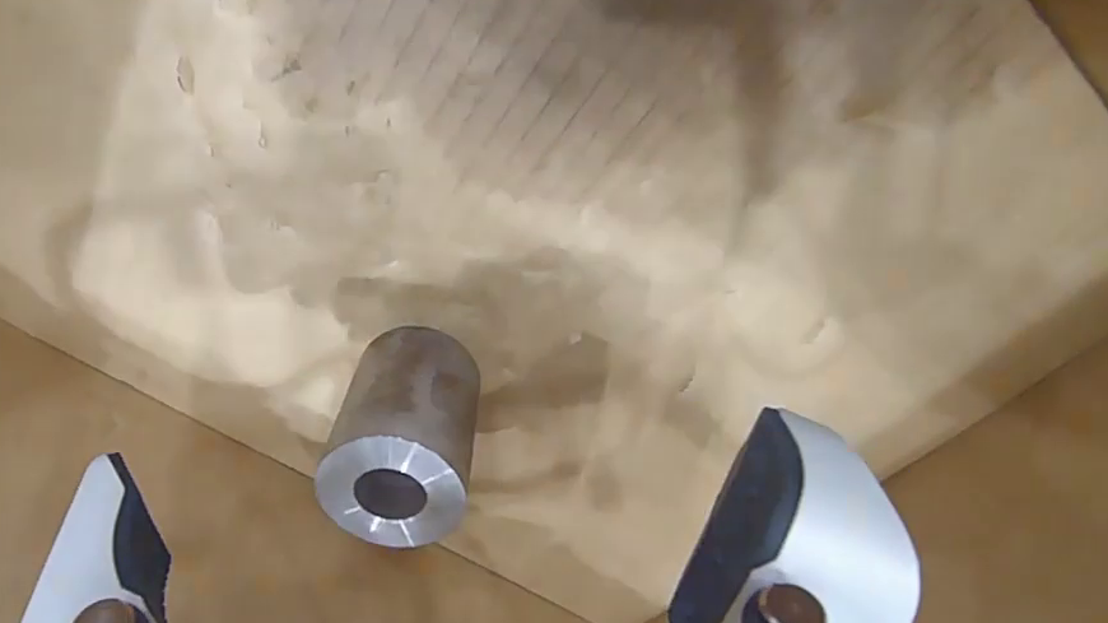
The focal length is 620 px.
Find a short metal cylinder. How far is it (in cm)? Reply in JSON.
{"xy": [392, 477], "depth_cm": 15.2}
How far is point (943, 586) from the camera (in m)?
0.167
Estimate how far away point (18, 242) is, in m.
0.177
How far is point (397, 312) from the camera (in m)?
0.179
